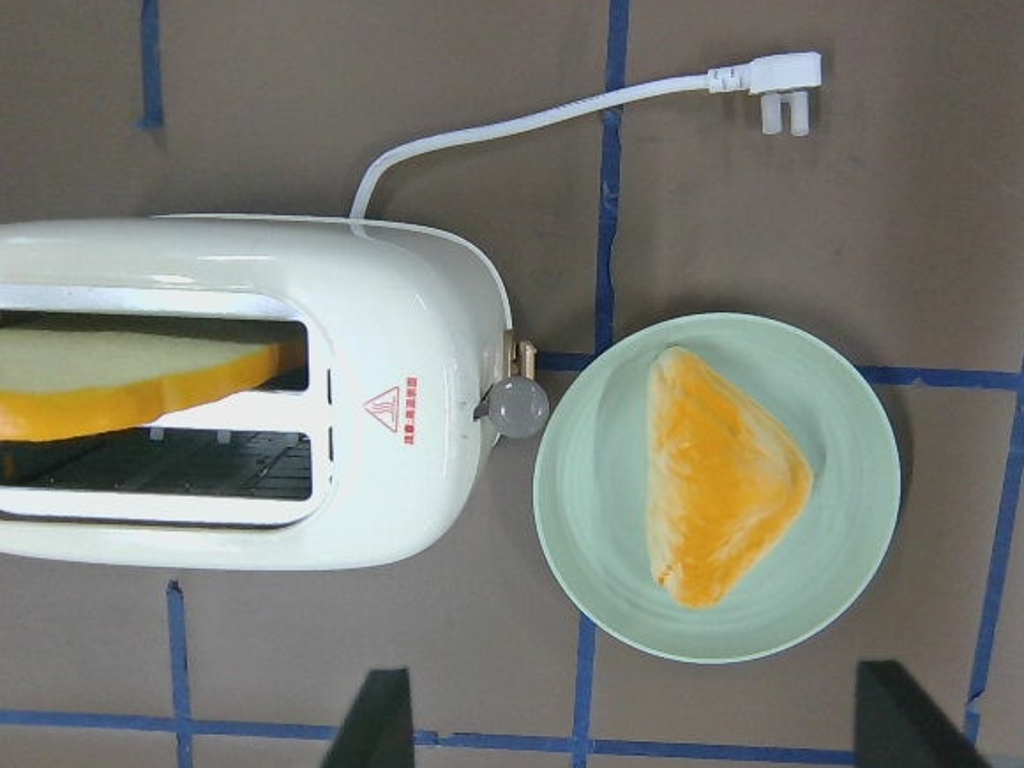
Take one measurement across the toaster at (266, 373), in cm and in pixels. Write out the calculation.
Real size: about 13.3 cm
Opposite edges: (266, 218), (266, 567)
Size in the image = 567 - 218 = 349 px
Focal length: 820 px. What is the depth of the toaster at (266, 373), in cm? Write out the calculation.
Depth = focal length * real size / size in the image = 820 * 13.3 / 349 = 31.2 cm
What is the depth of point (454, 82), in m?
0.43
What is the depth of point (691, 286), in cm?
44.7
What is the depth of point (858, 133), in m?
0.43
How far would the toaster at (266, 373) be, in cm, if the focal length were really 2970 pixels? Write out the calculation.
Depth = focal length * real size / size in the image = 2970 * 13.3 / 349 = 113.2 cm
